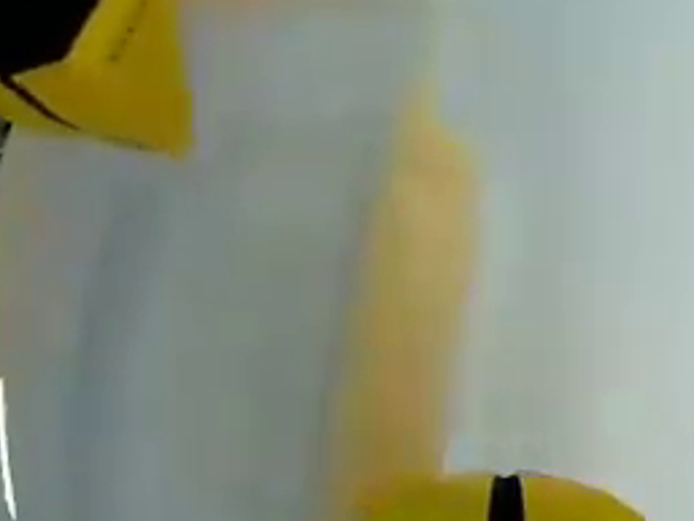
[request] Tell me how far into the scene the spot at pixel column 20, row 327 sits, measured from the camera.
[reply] Roughly 25.0 cm.
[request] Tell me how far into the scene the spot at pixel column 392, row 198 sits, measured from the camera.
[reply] Roughly 18.5 cm.
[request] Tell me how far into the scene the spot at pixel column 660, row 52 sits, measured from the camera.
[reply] Roughly 16.0 cm.
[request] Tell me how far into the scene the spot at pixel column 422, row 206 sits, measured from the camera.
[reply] Roughly 18.1 cm.
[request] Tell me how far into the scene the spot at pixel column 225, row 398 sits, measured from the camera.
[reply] Roughly 19.2 cm.
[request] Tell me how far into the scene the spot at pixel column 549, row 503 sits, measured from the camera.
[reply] Roughly 8.8 cm.
